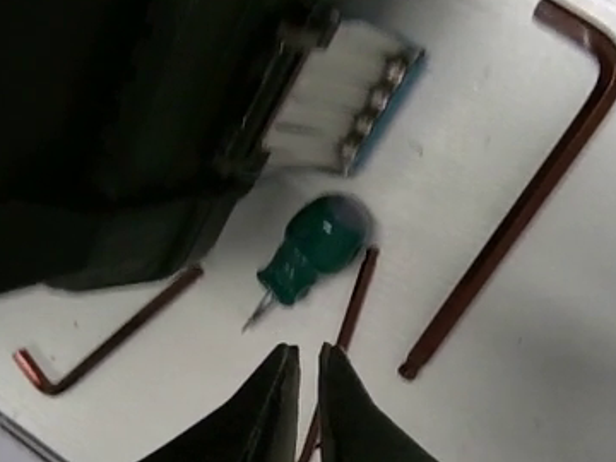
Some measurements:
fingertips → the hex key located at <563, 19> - 19.2 cm
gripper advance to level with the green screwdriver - 12.5 cm
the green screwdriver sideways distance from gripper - right by 0.1 cm
